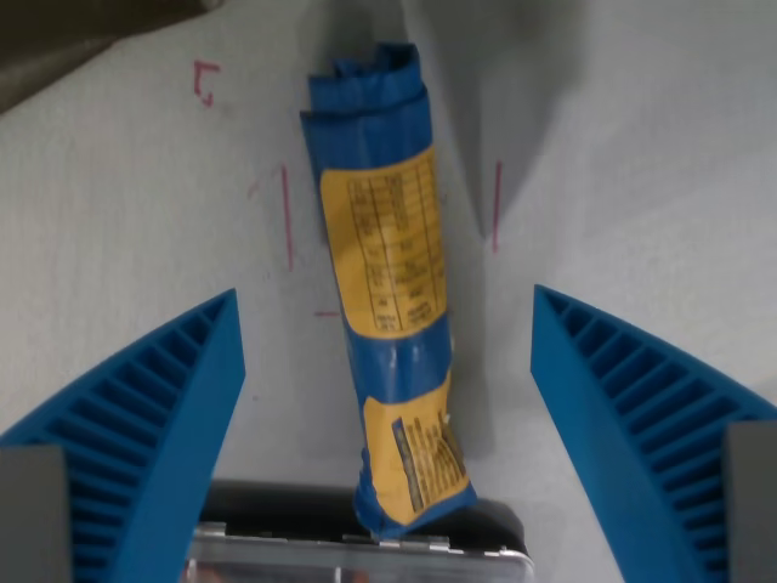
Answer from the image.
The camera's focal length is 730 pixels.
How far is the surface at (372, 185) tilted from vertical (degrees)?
76
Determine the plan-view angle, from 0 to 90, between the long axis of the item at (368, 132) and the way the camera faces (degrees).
6
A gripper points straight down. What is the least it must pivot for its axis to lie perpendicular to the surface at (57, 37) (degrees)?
17
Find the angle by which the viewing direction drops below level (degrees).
66
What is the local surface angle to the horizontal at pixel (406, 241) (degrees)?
19
